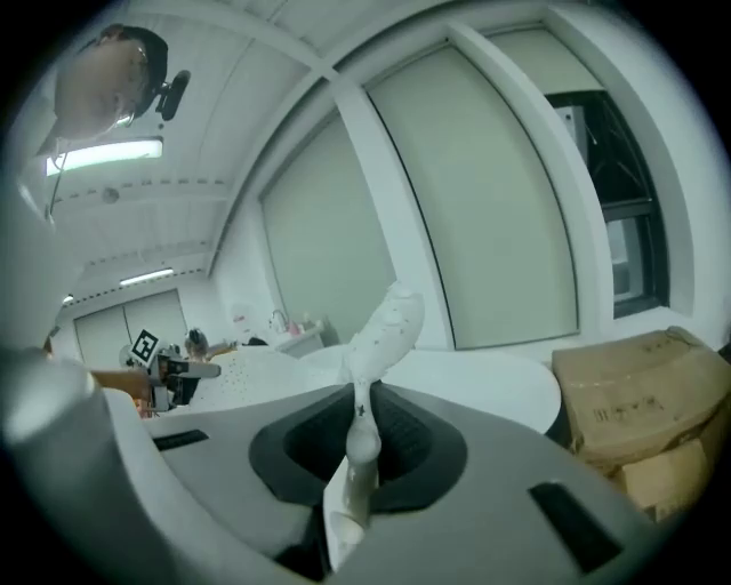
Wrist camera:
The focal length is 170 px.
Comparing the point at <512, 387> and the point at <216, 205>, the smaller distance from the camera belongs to the point at <512, 387>.
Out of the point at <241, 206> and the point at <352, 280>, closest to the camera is the point at <352, 280>.
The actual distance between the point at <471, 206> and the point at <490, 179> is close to 0.6 ft.
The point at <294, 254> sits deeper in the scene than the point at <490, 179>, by 3.2 ft.
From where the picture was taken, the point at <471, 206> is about 2.6 ft away.
